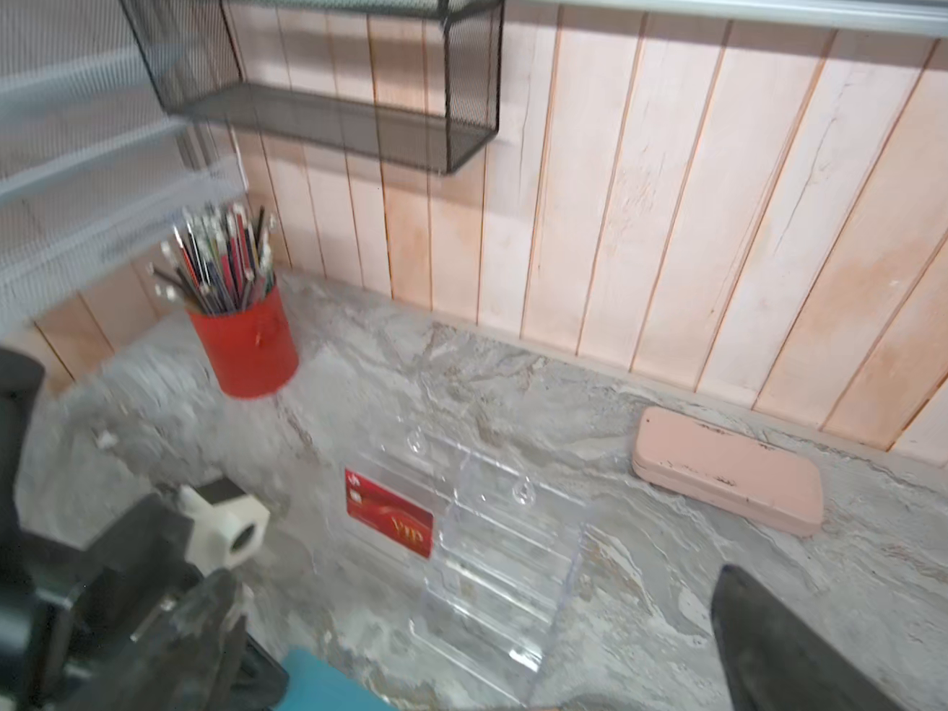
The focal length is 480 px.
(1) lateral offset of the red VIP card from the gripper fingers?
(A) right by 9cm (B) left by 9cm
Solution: B
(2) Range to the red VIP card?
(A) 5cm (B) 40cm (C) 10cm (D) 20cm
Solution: B
